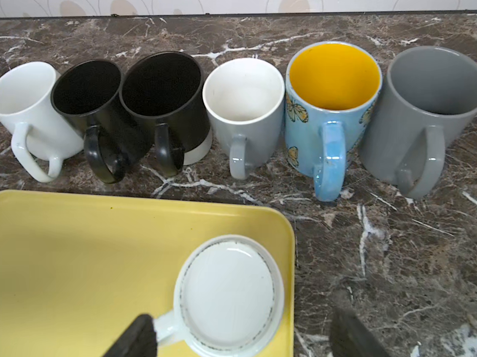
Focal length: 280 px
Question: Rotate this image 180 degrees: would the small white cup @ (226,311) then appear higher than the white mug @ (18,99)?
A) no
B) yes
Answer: B

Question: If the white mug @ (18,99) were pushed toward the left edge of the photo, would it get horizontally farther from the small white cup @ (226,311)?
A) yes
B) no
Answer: A

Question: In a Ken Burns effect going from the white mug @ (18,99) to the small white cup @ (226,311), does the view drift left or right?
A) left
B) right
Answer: B

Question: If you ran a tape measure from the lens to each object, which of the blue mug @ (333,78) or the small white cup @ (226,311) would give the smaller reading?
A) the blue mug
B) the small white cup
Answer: B

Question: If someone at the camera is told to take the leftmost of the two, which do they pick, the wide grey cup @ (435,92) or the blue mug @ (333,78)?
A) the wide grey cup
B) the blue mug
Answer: B

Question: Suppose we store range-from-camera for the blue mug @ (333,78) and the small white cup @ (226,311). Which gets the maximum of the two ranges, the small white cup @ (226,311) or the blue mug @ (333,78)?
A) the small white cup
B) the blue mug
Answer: B

